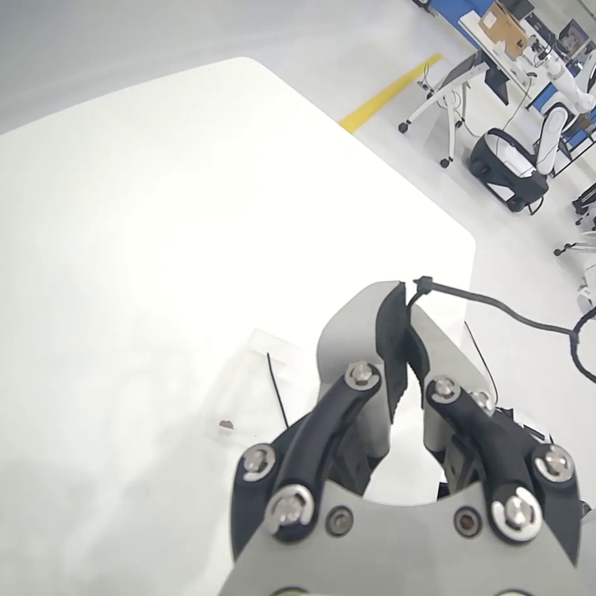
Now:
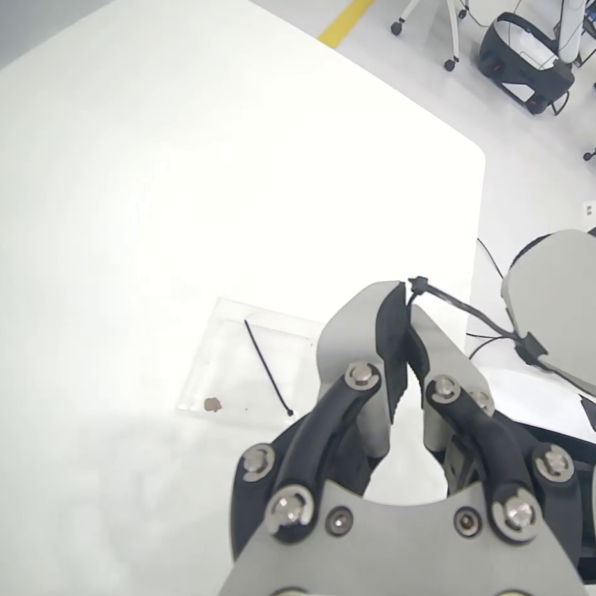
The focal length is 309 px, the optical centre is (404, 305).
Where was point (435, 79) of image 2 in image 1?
[432, 173]
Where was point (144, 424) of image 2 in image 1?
[162, 437]
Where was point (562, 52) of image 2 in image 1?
[540, 165]
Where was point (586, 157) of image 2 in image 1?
[556, 252]
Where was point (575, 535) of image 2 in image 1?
on the gripper
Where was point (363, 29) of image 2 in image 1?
[375, 124]
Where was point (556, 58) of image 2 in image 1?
[534, 169]
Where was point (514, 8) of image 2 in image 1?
[503, 126]
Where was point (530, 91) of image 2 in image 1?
[511, 193]
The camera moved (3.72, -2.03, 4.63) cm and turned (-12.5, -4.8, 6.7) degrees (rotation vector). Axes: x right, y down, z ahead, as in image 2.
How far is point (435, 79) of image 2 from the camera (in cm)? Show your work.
In image 1: (432, 173)
Lens distortion: too large to triangulate
Depth ≈ 192.6 cm
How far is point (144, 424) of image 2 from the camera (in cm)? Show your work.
In image 1: (162, 437)
Lens distortion: too large to triangulate
Depth ≈ 22.9 cm
